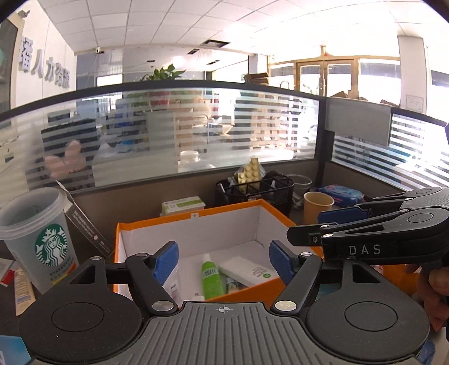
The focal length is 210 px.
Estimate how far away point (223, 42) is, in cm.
394.8
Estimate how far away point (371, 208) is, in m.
0.165
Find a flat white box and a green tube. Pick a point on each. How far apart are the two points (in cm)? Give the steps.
Flat white box: at (247, 271), depth ~ 34.0 cm
Green tube: at (210, 276), depth ~ 34.1 cm
Gap in the image plane ~ 6.3 cm
Depth gap = 34.1 - 34.0 = 0.1 cm
Distance = sqrt(gap in the image plane**2 + depth gap**2) = sqrt(6.3**2 + 0.1**2) = 6.3 cm
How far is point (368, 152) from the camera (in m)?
0.526
